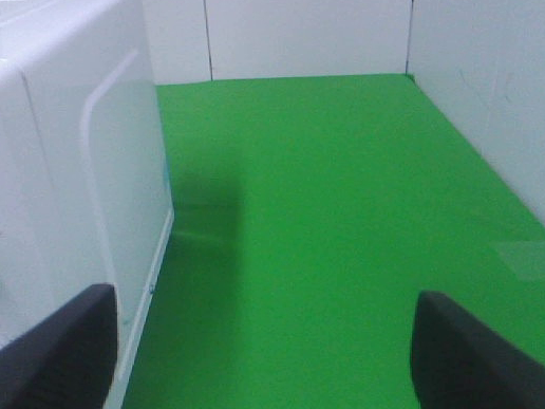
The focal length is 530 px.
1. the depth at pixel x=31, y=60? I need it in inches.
About 9.1 in.
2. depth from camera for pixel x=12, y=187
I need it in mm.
About 224 mm.
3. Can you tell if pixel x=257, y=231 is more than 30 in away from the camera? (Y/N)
N.
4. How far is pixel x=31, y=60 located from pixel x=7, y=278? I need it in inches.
About 3.9 in.
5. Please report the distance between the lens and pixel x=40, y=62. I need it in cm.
About 24.0 cm.
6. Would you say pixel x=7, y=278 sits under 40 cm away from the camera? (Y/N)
Y.
